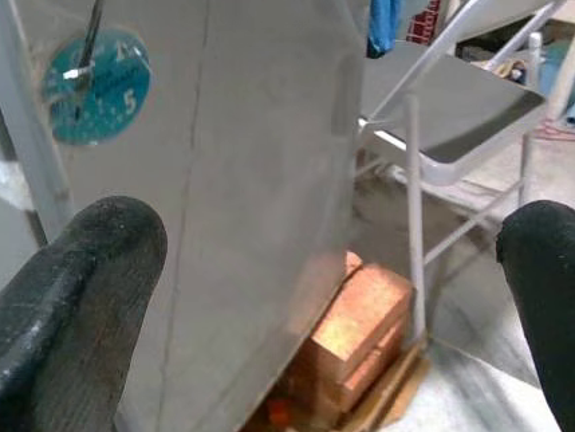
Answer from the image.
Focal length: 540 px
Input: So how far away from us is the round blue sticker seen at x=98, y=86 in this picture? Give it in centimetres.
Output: 30.9
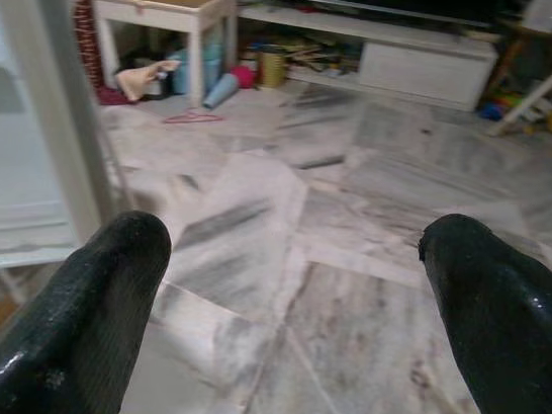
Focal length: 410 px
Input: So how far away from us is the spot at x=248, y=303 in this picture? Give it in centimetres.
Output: 100.1
